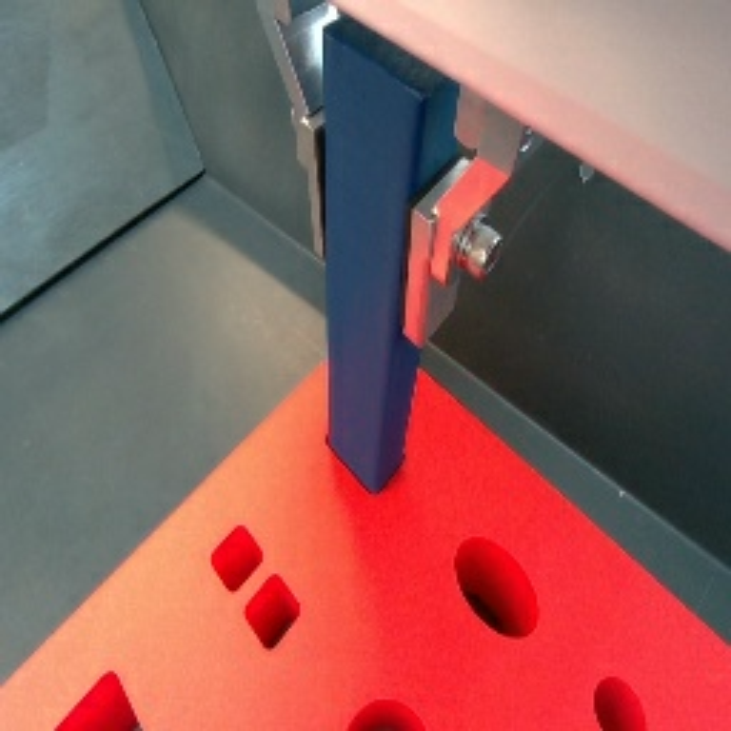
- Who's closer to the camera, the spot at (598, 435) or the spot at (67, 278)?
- the spot at (598, 435)
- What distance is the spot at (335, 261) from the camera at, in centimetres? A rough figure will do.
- 15 cm
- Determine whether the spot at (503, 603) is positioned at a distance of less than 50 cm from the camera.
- yes
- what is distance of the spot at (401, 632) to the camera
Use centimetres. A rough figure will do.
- 18 cm
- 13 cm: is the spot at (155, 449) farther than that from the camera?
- yes
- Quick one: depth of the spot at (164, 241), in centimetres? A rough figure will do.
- 38 cm
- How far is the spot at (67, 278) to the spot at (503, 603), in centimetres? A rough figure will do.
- 37 cm
